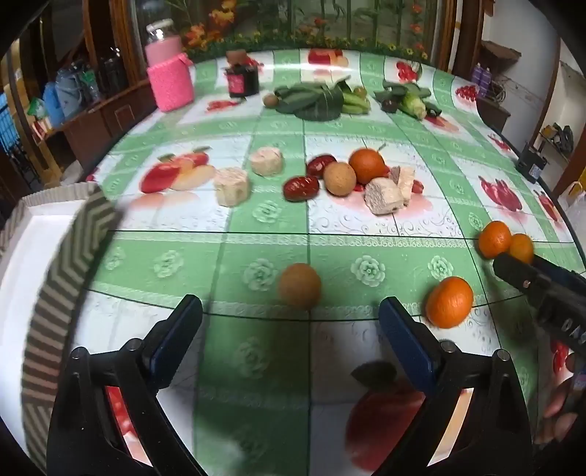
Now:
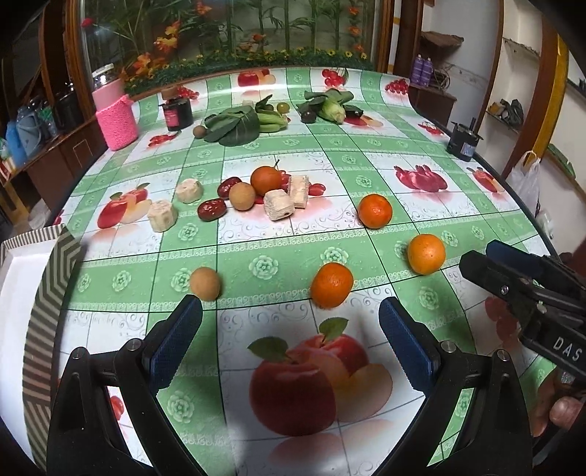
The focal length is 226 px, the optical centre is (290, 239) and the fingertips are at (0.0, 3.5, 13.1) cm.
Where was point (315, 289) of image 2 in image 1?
[434, 305]
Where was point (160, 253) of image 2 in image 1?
[227, 233]
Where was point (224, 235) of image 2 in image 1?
[317, 222]
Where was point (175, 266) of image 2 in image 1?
[249, 254]
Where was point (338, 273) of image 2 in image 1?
[465, 290]
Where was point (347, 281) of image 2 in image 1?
[469, 300]
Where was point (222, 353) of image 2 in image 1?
[316, 380]
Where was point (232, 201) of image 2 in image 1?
[327, 183]
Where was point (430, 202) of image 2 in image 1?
[512, 221]
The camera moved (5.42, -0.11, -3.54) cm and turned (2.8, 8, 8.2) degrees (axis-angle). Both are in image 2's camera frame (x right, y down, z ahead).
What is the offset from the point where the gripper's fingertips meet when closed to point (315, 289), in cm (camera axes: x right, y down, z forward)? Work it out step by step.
In image 1: (434, 305)
Lens distortion: too large to triangulate
Depth by eye ≈ 14.2 cm
Right of the camera = (x − centre x) × depth / focal length = (315 − 290) × 14.2 / 226 = 1.6 cm
Down from the camera = (y − centre y) × depth / focal length = (289 − 239) × 14.2 / 226 = 3.1 cm
From the fingertips = (right, down, depth) − fingertips = (1.6, 3.1, 14.2) − (0.0, 3.5, 13.1) = (1.6, -0.4, 1.1) cm
Would closing now pinch that exact spot? maybe
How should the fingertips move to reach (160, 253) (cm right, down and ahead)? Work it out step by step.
In image 1: (227, 233)
Lens distortion: too large to triangulate
Depth by eye ≈ 18.3 cm
Right of the camera ≈ -11.9 cm
Down from the camera ≈ 1.2 cm
From the fingertips = (right, down, depth) − fingertips = (-11.9, 1.2, 18.3) − (0.0, 3.5, 13.1) = (-11.9, -2.3, 5.2) cm
Would closing now pinch that exact spot? no
